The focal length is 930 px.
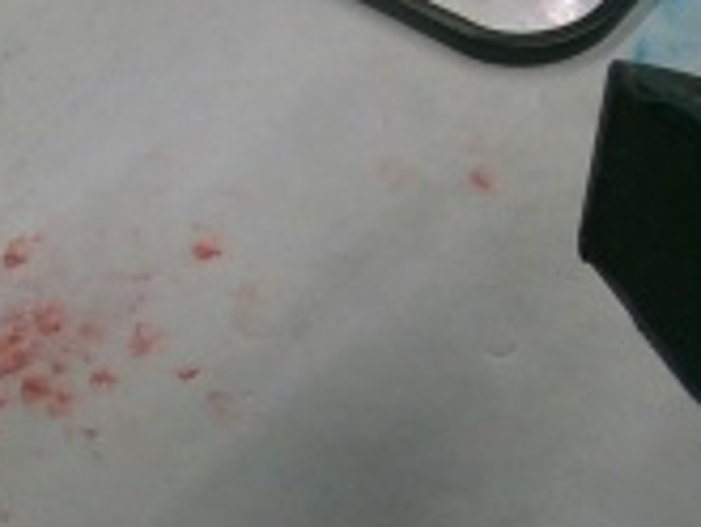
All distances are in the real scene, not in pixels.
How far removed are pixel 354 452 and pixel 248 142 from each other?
0.188 feet

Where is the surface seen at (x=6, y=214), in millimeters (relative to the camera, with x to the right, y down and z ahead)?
(-60, -8, 154)

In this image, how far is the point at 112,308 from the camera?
144 mm

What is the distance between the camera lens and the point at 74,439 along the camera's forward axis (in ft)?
0.439

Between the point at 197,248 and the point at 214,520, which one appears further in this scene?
the point at 197,248

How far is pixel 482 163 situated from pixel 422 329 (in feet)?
0.104

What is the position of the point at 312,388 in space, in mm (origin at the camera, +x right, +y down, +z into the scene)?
(-6, 18, 136)

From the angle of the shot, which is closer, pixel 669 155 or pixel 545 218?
pixel 669 155

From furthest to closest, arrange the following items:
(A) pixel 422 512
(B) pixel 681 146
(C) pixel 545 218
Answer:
(C) pixel 545 218
(A) pixel 422 512
(B) pixel 681 146

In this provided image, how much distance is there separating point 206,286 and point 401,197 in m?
0.035

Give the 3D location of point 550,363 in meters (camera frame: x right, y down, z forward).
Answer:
(0.028, 0.014, 0.137)

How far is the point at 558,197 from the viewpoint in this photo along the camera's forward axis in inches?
5.92

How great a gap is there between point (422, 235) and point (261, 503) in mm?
48

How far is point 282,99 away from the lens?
0.535 ft

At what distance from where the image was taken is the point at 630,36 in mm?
166

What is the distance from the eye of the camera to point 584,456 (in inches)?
5.13

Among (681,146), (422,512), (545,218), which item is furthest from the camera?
(545,218)

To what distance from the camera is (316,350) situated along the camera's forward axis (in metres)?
0.139

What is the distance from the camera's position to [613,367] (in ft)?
0.447

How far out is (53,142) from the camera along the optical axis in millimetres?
161

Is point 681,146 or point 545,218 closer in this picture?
point 681,146

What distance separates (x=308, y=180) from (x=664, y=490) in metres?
0.069

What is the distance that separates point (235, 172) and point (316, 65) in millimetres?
27
